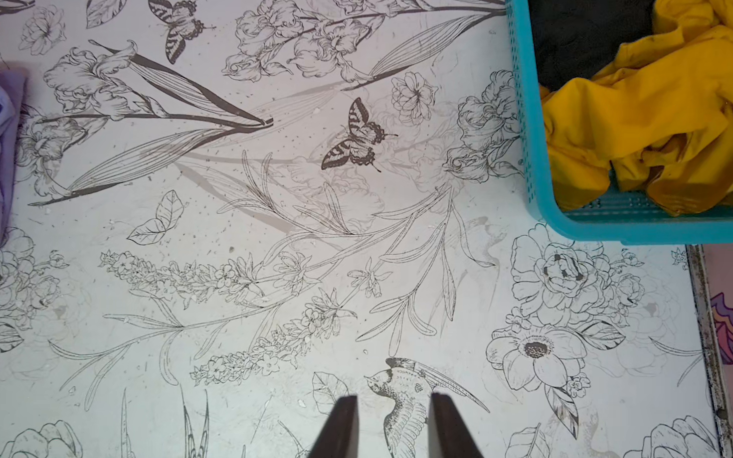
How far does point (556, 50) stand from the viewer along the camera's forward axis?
0.312 m

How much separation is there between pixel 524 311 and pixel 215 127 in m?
0.392

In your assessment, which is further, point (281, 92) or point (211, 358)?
point (281, 92)

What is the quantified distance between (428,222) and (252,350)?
0.218 metres

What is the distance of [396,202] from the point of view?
0.369 meters

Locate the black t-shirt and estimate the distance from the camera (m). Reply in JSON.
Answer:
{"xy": [585, 20], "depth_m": 0.296}

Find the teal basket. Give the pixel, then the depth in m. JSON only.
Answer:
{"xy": [699, 229], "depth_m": 0.238}

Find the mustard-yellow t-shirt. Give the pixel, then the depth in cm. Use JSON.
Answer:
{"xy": [656, 102], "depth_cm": 25.4}

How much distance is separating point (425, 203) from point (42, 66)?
48.2 cm

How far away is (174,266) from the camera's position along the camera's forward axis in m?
0.372

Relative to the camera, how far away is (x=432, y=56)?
0.400m

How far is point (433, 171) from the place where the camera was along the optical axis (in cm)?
37.2

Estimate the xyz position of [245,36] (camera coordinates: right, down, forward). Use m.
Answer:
(-0.147, -0.221, 0.421)

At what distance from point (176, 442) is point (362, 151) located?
1.073ft

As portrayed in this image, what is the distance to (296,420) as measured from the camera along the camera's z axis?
1.097ft

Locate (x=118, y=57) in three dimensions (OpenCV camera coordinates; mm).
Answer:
(-296, -193, 427)

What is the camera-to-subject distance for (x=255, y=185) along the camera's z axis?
383 mm

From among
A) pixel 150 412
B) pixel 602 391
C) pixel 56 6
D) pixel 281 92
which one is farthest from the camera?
pixel 56 6

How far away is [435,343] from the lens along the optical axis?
338 mm

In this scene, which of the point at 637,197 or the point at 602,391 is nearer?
the point at 602,391
